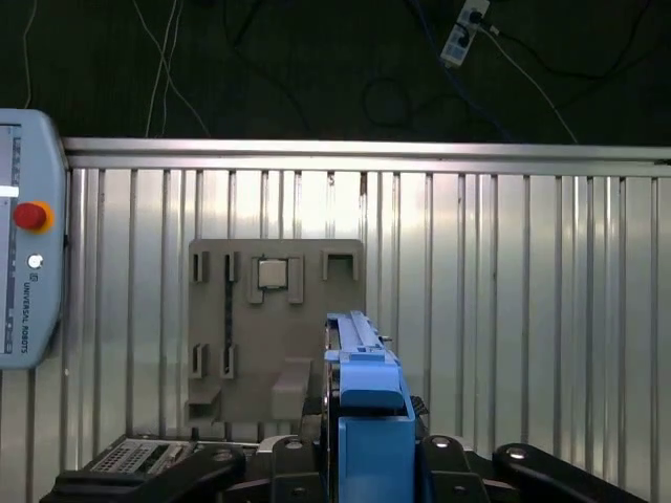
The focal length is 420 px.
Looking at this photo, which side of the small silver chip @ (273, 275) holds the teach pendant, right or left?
left
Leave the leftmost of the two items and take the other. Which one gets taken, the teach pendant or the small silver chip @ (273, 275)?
the small silver chip
